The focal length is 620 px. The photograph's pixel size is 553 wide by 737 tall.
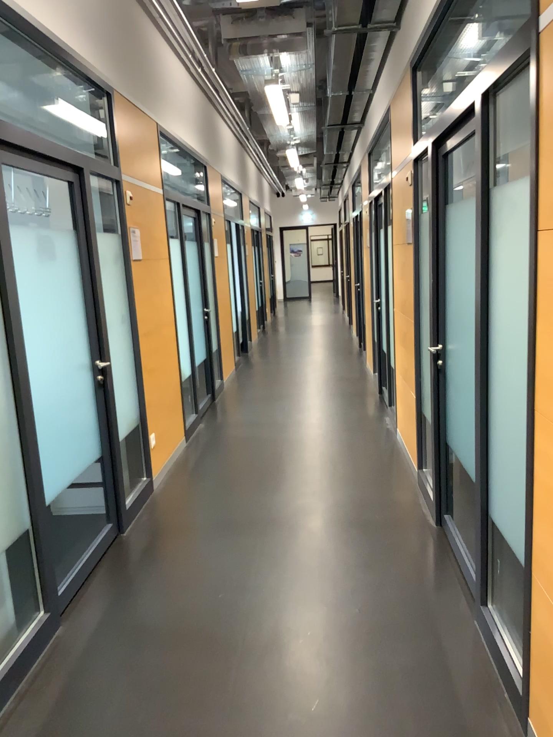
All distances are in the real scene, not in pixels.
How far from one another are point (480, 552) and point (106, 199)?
2.90 metres

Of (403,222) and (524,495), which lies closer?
(524,495)

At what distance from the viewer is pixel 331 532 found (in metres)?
3.42

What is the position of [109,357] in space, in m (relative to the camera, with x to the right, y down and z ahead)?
(-0.98, -0.02, 3.63)

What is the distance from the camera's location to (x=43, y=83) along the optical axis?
13.9ft

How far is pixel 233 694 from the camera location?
223 cm

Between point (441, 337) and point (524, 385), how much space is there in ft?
6.22

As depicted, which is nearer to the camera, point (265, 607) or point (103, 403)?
point (265, 607)

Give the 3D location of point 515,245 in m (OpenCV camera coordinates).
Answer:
(0.76, -0.37, 1.95)

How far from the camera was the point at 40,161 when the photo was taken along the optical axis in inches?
111

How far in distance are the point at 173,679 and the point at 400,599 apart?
1044 mm

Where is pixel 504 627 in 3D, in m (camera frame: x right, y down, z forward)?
(0.77, 0.90, 2.08)

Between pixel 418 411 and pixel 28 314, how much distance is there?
2495 mm

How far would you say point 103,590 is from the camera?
9.71 ft

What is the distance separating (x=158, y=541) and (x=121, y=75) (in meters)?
2.98

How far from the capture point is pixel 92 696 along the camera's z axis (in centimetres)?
226

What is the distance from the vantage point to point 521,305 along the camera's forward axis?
6.48ft

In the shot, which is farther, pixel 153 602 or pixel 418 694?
pixel 153 602

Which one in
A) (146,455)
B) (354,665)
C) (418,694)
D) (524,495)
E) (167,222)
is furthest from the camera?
(167,222)

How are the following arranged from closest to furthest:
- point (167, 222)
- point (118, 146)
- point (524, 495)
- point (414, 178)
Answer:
point (524, 495)
point (414, 178)
point (118, 146)
point (167, 222)

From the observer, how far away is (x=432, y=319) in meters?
3.84

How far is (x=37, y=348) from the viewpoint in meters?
3.88

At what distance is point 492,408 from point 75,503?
8.81 ft
